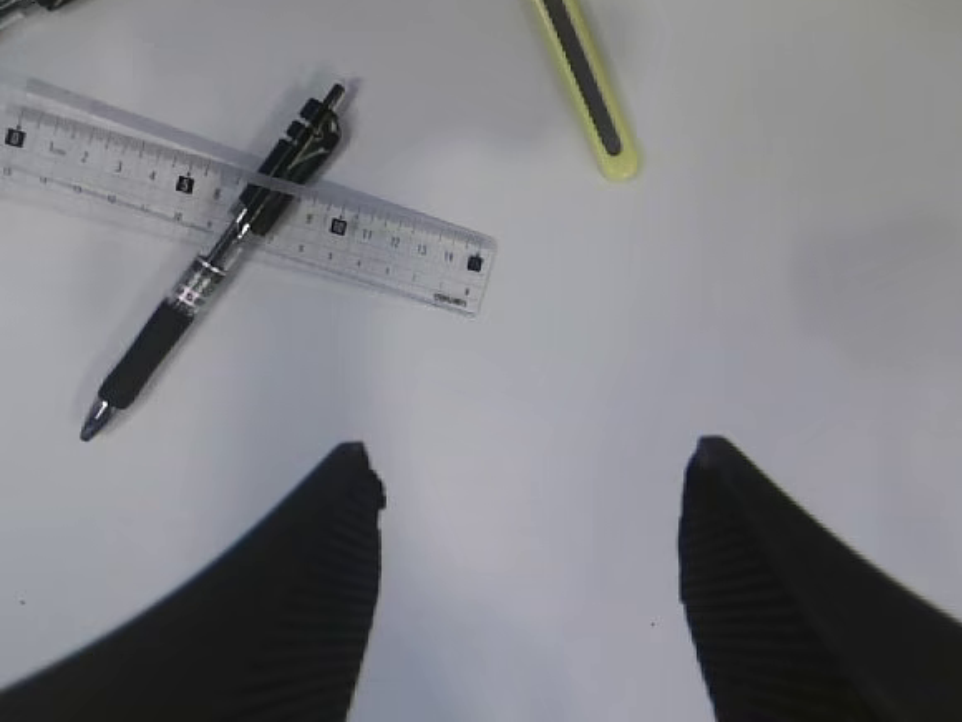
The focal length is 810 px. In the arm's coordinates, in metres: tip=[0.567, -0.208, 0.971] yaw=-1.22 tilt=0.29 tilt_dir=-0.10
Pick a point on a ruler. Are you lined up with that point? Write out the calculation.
Ruler: pixel (249, 201)
Where the gripper would land: (454, 281)
Offset right in the image: about -0.069 m
Offset up in the image: about 0.030 m
Image right, in the arm's axes = (cos(yaw), sin(yaw)) = (cos(-1.22), sin(-1.22)) = (0.344, -0.939)
Image up, in the arm's axes = (-sin(yaw), cos(yaw)) = (0.939, 0.344)
Move = offset right * image right + offset up * image up = -0.069 * (0.344, -0.939) + 0.030 * (0.939, 0.344) = (0.004, 0.075) m
New position = tip + move = (0.567, -0.208) + (0.004, 0.075) = (0.571, -0.133) m
Distance to move = sqrt(0.004^2 + 0.075^2) = 0.075 m
Lined up (within 0.02 m)? 0.075 >= 0.02, so no
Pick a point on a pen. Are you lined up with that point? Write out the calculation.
Pen: pixel (218, 259)
Where the gripper would land: (454, 281)
Offset right in the image: about -0.080 m
Offset up in the image: about 0.010 m
Image right, in the arm's axes = (cos(yaw), sin(yaw)) = (cos(-1.22), sin(-1.22)) = (0.344, -0.939)
Image up, in the arm's axes = (-sin(yaw), cos(yaw)) = (0.939, 0.344)
Move = offset right * image right + offset up * image up = -0.080 * (0.344, -0.939) + 0.010 * (0.939, 0.344) = (-0.018, 0.079) m
New position = tip + move = (0.567, -0.208) + (-0.018, 0.079) = (0.549, -0.129) m
Distance to move = sqrt((-0.018)^2 + 0.079^2) = 0.081 m
Lined up (within 0.02 m)? 0.081 >= 0.02, so no
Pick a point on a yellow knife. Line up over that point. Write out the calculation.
Yellow knife: pixel (573, 58)
Where the gripper would land: (454, 281)
Offset right in the image: about 0.044 m
Offset up in the image: about 0.079 m
Image right, in the arm's axes = (cos(yaw), sin(yaw)) = (cos(-1.22), sin(-1.22)) = (0.344, -0.939)
Image up, in the arm's axes = (-sin(yaw), cos(yaw)) = (0.939, 0.344)
Move = offset right * image right + offset up * image up = 0.044 * (0.344, -0.939) + 0.079 * (0.939, 0.344) = (0.089, -0.014) m
New position = tip + move = (0.567, -0.208) + (0.089, -0.014) = (0.656, -0.222) m
Distance to move = sqrt(0.089^2 + (-0.014)^2) = 0.090 m
Lined up to begin with (within 0.02 m)? 0.090 >= 0.02, so no
